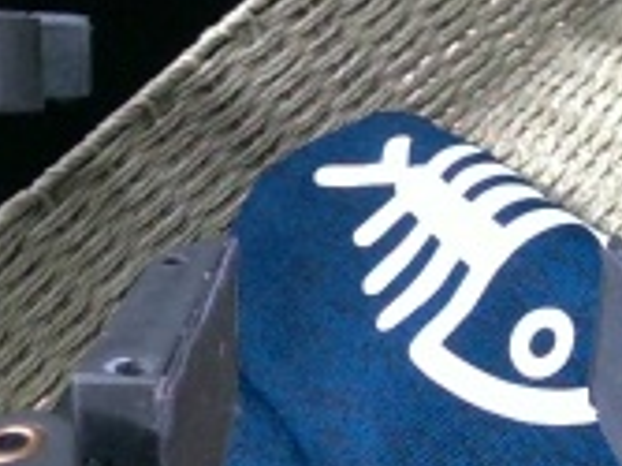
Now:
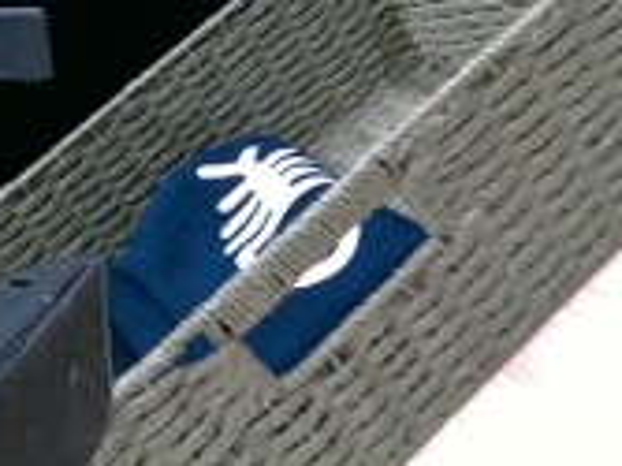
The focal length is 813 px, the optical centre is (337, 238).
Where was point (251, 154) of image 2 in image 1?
[401, 150]
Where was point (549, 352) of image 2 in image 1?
out of view
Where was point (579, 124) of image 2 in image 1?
out of view
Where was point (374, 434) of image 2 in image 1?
out of view
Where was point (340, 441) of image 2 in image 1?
out of view
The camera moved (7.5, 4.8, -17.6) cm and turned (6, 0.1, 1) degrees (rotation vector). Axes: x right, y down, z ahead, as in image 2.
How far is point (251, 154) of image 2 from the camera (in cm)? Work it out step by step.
In image 1: (401, 150)
Lens distortion: small
Without the rotation = (401, 150) rotated by (-6, -0.1, -1) degrees = (398, 234)
Parallax in x = 398 - 251 = 147 px
Pixels from centre = 398 - 337 = 61 px
Depth = (focal length * move right - pixels from centre * move ahead) / parallax = (813 * 7.5 - 61 * (-17.6)) / 147 = (6097.5 - (-1073.6)) / 147 = 7171.1 / 147 = 48.8 cm
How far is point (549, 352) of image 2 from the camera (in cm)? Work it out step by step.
In image 1: out of view, so can't triangulate
Depth ~ 34.5 cm
